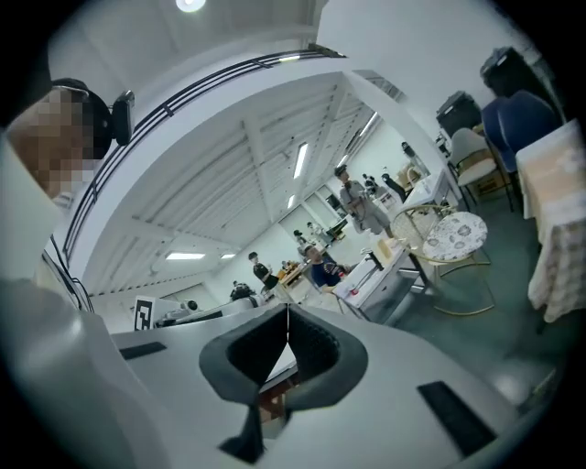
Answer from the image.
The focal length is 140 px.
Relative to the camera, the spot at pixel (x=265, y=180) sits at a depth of two hundred seventy-one centimetres.
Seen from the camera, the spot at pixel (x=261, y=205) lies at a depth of four hundred three centimetres.
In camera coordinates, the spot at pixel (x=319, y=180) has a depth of four hundred eighty-nine centimetres.
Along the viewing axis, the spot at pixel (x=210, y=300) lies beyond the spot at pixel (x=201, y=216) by two hundred centimetres.
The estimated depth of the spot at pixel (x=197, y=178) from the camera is one hundred fifty-eight centimetres.
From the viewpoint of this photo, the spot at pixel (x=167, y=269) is two hundred sixty-three centimetres away.
